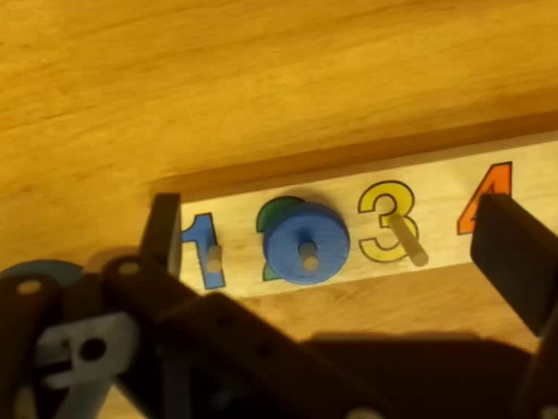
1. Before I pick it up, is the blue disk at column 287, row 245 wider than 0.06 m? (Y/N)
N
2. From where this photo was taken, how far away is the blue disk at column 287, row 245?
About 0.239 m
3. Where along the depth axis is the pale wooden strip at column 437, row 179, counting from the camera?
About 0.239 m
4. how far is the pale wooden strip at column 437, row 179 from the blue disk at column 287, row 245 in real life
About 0.072 m
